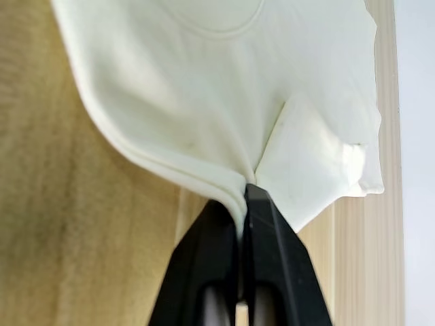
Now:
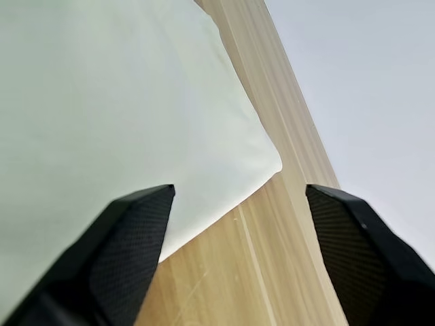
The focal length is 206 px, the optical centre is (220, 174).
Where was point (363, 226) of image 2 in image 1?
on the gripper
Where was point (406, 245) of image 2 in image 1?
on the gripper
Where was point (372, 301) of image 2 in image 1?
on the gripper
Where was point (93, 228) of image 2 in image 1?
on the gripper
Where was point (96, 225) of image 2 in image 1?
on the gripper
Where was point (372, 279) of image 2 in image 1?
on the gripper
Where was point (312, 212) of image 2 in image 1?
on the gripper
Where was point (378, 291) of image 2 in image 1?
on the gripper
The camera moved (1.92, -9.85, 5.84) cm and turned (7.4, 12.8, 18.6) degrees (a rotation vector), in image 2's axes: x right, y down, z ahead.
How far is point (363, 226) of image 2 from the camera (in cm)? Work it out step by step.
Same point in image 1: it moves with the camera, so can't triangulate
Estimated depth ~ 6.0 cm
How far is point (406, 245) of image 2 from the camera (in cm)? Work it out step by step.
Same point in image 1: it moves with the camera, so can't triangulate
Estimated depth ~ 5.6 cm
